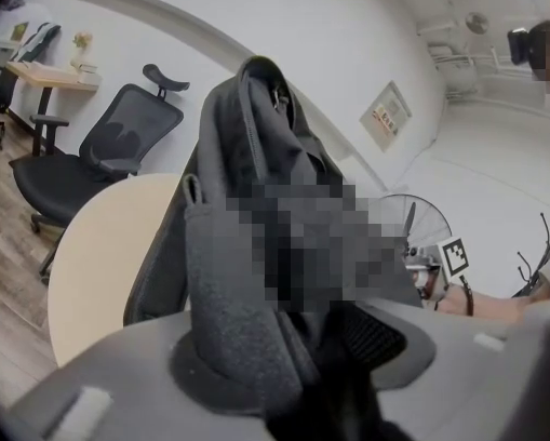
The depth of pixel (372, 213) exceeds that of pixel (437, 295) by nine hundred eight millimetres.
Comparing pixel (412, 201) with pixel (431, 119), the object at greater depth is pixel (431, 119).
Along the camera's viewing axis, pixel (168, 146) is one thousand eighty millimetres out.
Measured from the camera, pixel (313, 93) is nine hundred fifty-four millimetres away.
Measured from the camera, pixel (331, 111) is one thousand thirty-three millimetres away.
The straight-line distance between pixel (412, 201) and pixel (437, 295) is one thousand twenty-seven millimetres.
